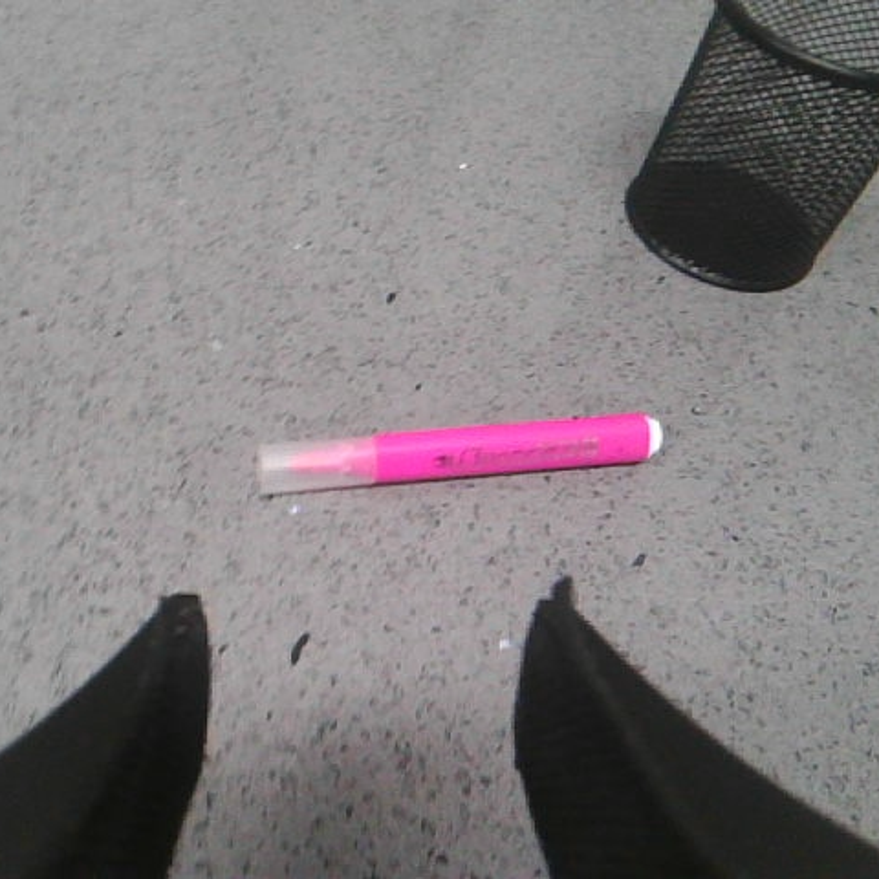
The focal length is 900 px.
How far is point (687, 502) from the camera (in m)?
0.296
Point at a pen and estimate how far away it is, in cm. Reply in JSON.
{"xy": [411, 456], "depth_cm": 27.6}
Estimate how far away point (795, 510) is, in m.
0.300
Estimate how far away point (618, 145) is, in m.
0.414
